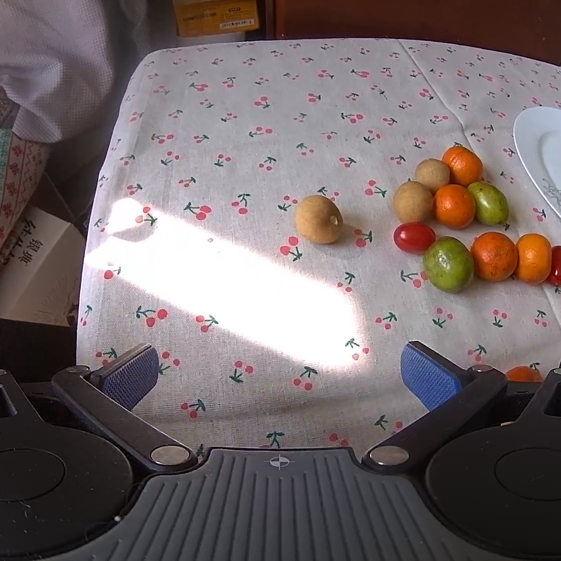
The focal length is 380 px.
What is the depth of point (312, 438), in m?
0.166
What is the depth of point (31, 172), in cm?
38.1
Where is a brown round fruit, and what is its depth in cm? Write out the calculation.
Location: (318, 218)
Edge pixels: (296, 212), (342, 227)
Apparent size = √((342 - 296)² + (227 - 212)²) = 48 px
Physical size ≈ 2.8 cm
Depth = focal length · physical size / apparent size = 380 · 2.8 / 48 = 22.2 cm
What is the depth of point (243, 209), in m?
0.240
